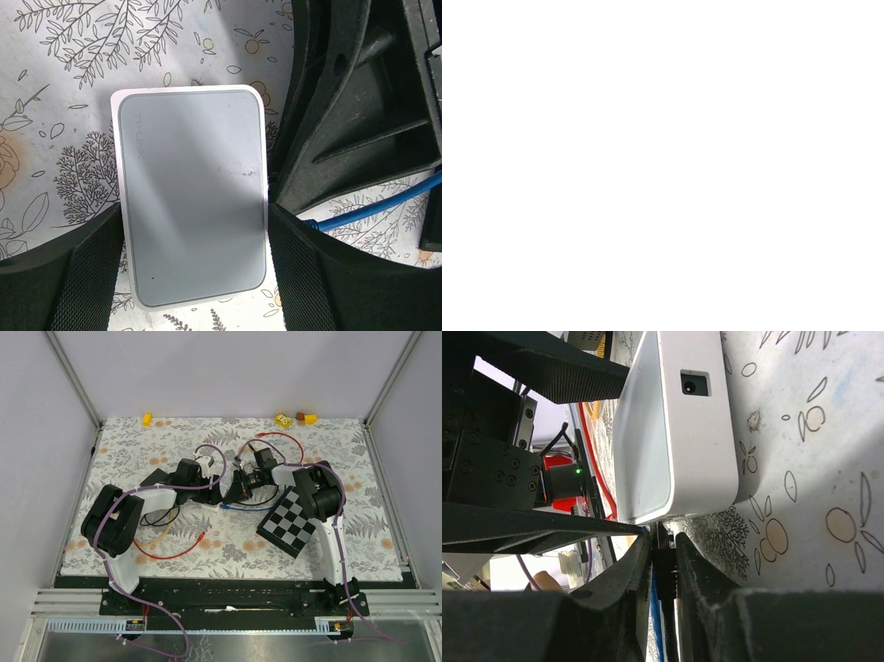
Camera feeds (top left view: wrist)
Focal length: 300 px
Quick one: is the floral cloth located at (13, 69) leftward of the tool tip? Return a boolean. true
tool tip to the white switch located at (192, 179), distance please 1.9 centimeters
How much reach is still needed along the approach axis to get level with the floral cloth located at (13, 69)? 3.7 centimeters
